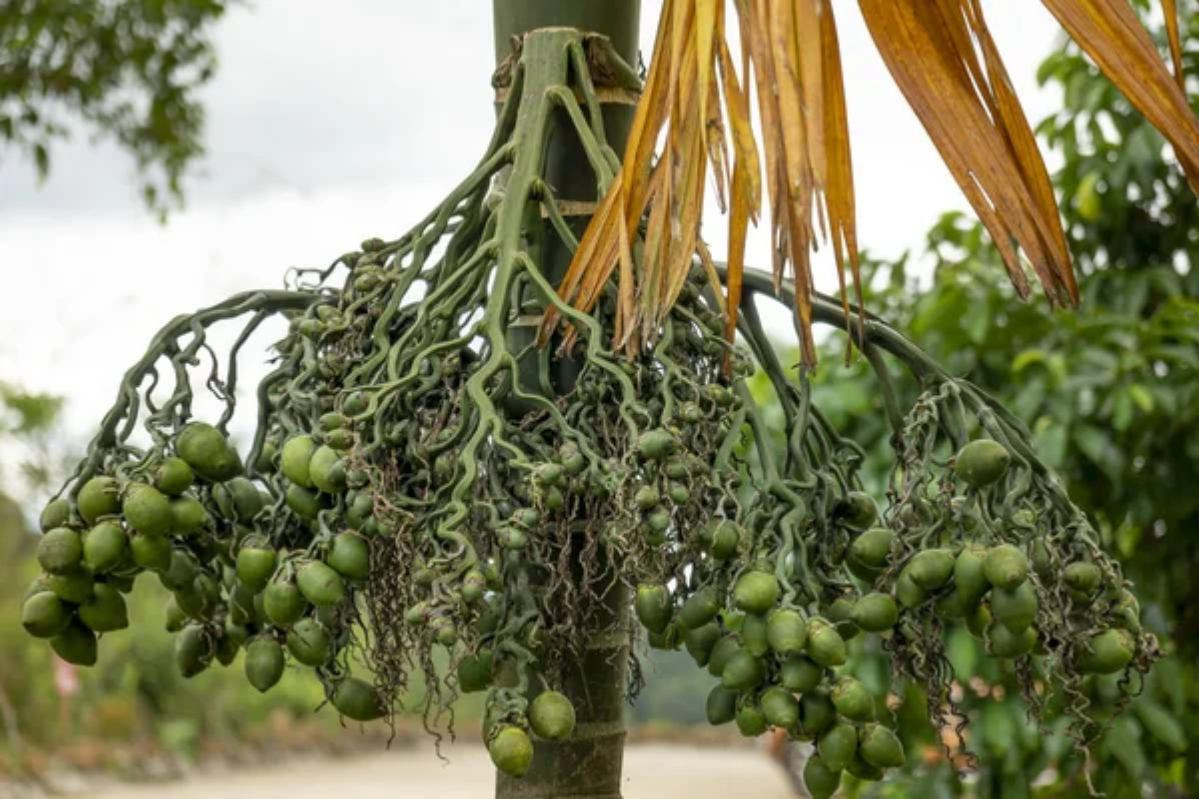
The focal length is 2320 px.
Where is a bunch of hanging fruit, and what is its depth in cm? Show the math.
Pixel: (566, 496)
Edges: (94, 440), (1118, 568)
Apparent span = sqrt((1118 - 94)^2 + (568 - 440)^2) = 1032 px
True span ≈ 82.0 cm
Distance from the camera = focal length * true span / apparent span = 2320 * 82.0 / 1032 = 184.3 cm
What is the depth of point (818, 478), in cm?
194.9
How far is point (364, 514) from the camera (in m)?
1.75
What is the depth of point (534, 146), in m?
1.97
